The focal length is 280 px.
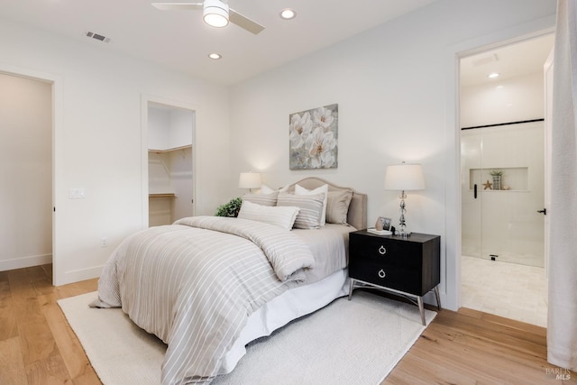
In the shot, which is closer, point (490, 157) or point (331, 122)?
point (331, 122)

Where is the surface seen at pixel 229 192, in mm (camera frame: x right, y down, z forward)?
(-1043, 0, 5027)

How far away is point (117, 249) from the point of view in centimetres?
255

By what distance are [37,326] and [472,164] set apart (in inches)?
227

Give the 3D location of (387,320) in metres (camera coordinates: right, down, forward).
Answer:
(0.82, 1.06, 2.35)

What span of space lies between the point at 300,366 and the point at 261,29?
2531 millimetres

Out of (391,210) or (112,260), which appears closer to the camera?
(112,260)

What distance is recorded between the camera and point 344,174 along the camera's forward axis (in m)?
3.40

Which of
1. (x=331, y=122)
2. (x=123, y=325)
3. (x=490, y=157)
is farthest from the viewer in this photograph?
(x=490, y=157)

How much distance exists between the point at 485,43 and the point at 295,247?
7.73 ft

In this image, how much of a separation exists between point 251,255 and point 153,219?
4.78 metres

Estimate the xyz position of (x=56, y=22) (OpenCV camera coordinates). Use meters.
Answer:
(-2.45, -1.80, 3.00)

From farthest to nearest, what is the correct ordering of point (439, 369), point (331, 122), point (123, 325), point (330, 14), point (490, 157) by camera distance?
point (490, 157), point (331, 122), point (330, 14), point (123, 325), point (439, 369)

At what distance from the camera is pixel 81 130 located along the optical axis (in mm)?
3422

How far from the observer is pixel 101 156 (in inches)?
141

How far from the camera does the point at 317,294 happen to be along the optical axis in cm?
249

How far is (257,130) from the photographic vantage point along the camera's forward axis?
178 inches

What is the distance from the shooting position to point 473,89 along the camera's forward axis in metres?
4.66

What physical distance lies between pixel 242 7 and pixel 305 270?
250 centimetres

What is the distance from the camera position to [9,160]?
3914 mm

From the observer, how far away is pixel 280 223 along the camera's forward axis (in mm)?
2781

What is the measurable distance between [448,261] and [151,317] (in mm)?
2530

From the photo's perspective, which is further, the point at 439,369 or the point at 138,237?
the point at 138,237
